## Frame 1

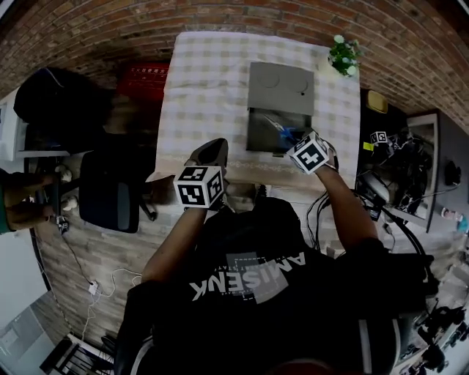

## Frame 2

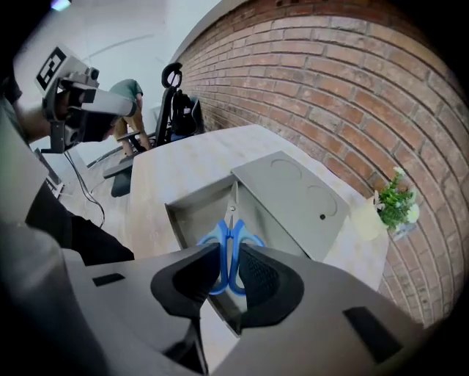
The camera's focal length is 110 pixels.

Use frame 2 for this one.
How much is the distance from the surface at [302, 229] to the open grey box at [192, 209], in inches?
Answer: 8.3 inches.
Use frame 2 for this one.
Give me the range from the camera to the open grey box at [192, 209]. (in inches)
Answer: 8.7 inches.
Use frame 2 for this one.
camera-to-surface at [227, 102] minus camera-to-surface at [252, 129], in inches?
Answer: 6.6 inches.
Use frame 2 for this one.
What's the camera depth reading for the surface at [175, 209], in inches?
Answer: 8.1 inches.
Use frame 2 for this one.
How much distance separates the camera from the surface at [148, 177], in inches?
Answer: 10.9 inches.
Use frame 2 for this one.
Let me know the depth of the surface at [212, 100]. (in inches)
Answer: 32.0 inches.
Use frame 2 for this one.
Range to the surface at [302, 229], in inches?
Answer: 6.4 inches.
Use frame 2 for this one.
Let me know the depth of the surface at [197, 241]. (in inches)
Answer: 7.2 inches.
